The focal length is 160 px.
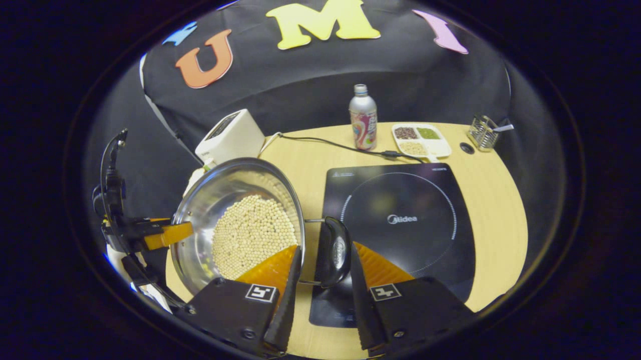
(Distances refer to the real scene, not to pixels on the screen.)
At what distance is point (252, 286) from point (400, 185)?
0.294 metres

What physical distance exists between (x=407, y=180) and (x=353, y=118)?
8.28 inches

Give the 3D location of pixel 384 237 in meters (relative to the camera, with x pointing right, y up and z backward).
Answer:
(0.104, -0.099, -0.233)

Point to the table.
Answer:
(496,210)

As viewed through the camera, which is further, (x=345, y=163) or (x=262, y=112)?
(x=262, y=112)

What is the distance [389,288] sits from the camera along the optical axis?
66 millimetres

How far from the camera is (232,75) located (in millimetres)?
409

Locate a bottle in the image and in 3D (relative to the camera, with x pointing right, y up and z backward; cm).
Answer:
(363, 125), at (10.4, 16.2, -36.2)

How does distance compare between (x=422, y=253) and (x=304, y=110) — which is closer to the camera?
(x=422, y=253)

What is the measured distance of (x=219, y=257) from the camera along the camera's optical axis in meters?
0.218

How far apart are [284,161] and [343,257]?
0.409 meters

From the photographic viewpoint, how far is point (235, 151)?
0.413 meters

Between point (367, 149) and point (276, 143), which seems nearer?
point (367, 149)

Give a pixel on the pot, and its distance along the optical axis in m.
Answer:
(240, 225), 0.246 m

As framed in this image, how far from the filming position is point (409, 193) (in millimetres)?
267

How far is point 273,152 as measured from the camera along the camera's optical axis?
0.537 meters

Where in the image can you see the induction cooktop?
(400, 230)

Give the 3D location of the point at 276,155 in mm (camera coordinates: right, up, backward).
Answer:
(-147, 105, -519)

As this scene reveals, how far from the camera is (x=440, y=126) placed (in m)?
0.420

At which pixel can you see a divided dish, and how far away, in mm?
(420, 139), 393 mm

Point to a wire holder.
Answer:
(483,132)

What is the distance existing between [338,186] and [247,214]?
7.22 inches

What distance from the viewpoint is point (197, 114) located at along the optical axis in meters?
0.543
